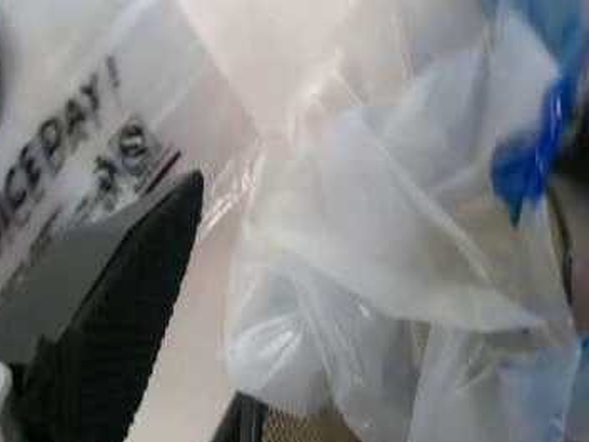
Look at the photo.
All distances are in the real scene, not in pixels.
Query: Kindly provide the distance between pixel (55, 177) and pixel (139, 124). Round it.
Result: I get 2 inches.
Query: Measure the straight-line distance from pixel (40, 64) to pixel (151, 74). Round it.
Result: Straight line: 3 inches.
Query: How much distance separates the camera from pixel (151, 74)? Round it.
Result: 15 inches from the camera.
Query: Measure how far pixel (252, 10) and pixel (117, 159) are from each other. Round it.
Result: Just about 6 inches.
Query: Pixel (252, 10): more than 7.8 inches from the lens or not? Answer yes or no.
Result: Yes
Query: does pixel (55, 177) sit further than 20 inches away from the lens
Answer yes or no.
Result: No
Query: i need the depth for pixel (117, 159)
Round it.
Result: Its depth is about 15 inches.
